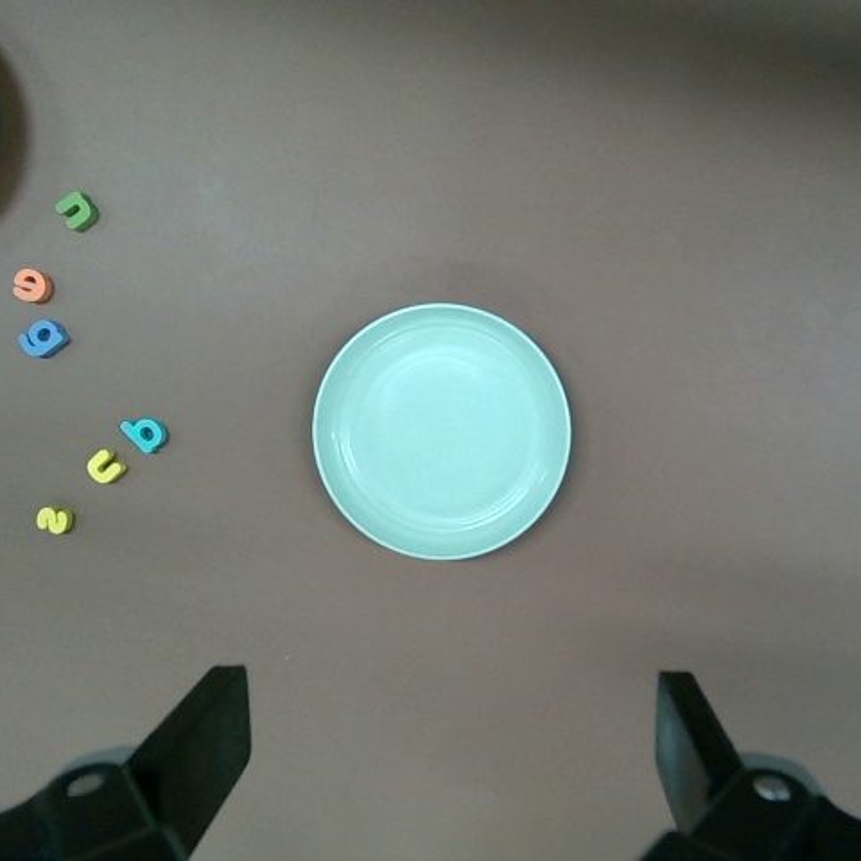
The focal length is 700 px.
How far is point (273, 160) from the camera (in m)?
0.541
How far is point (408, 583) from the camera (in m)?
0.573
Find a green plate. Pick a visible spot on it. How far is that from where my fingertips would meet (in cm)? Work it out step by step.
Where the fingertips would meet: pixel (459, 686), depth ≈ 16.4 cm
Green plate: pixel (442, 426), depth ≈ 55.2 cm
Forward = object depth - fingertip depth = 55.2 - 16.4 = 38.8 cm
Right of the fingertips ≈ -3.9 cm
Down from the fingertips ≈ -6.6 cm
Straight-line distance = √(forward² + right² + down²) = √(38.8² + (-3.9)² + (-6.6)²) = 39.6 cm
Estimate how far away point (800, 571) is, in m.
0.563
